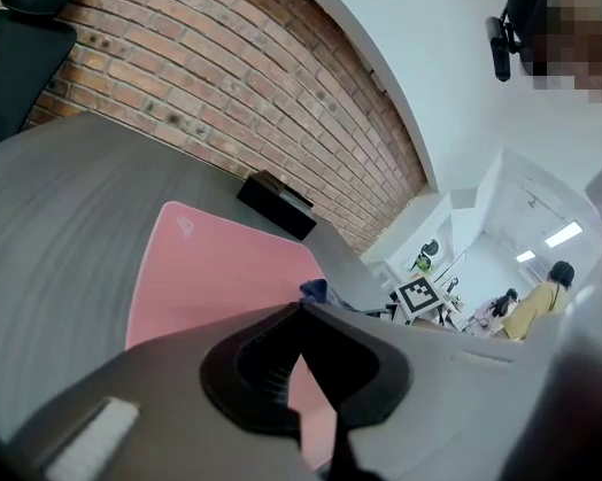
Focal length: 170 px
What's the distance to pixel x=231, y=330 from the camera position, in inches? 2.9 in.
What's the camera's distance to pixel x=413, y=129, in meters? 0.667 m.
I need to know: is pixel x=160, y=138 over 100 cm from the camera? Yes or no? No.
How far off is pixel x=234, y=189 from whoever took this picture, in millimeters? 526 mm.
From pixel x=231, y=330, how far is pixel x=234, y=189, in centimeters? 53.1 cm.
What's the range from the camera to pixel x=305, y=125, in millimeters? 581 mm.
